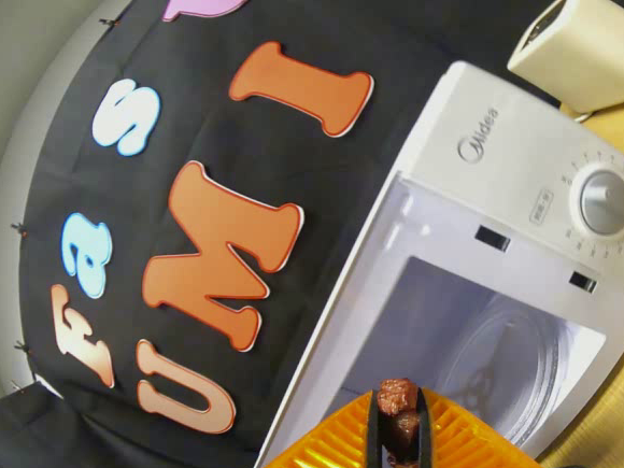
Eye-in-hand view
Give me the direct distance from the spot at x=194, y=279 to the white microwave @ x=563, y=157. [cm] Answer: Straight line: 78.5 centimeters.
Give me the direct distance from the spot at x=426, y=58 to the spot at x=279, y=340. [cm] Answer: Straight line: 80.7 centimeters.
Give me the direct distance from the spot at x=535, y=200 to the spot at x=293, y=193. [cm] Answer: Straight line: 62.5 centimeters.
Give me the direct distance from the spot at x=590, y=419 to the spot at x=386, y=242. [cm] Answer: Straight line: 25.5 centimeters.
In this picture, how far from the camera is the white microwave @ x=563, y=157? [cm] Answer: About 14.1 centimeters.
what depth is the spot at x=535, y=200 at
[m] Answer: It's about 0.148 meters away.
